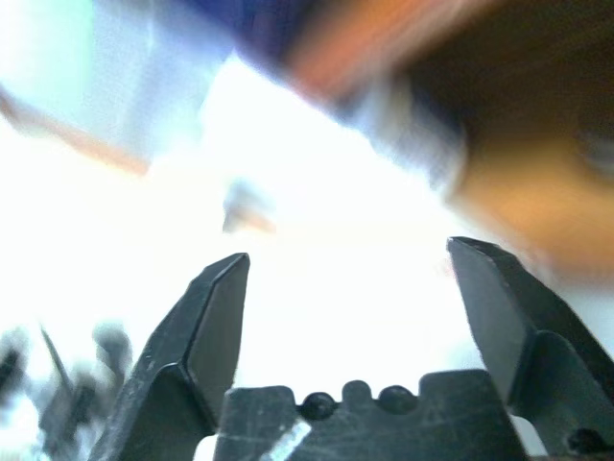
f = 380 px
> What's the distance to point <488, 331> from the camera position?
approx. 9 cm
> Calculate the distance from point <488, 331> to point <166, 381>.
approx. 7 cm
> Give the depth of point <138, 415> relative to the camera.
approx. 6 cm
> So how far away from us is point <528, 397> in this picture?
approx. 7 cm
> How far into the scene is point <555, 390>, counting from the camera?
approx. 7 cm
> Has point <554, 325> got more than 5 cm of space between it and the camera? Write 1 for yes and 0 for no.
1
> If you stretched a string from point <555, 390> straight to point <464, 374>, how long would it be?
approx. 2 cm
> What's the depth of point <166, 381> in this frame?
approx. 7 cm
